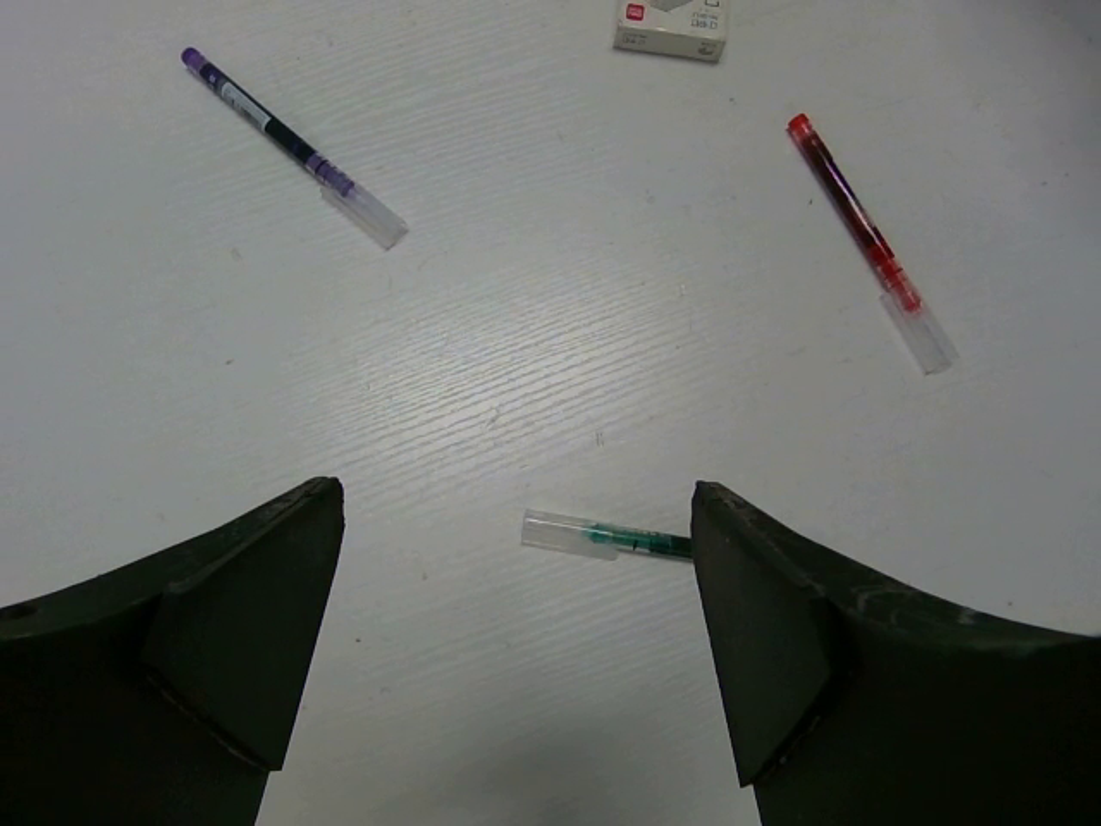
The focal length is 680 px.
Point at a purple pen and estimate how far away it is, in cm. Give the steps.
Location: (341, 190)
Edges: (180, 58), (399, 238)
Apparent size = √((399 - 180)² + (238 - 58)²) = 283 px
Physical size ≈ 14.2 cm
Depth = focal length · physical size / apparent size = 680 · 14.2 / 283 = 34.1 cm
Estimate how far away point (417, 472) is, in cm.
30.3
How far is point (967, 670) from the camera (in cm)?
5.2
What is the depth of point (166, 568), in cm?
9.3
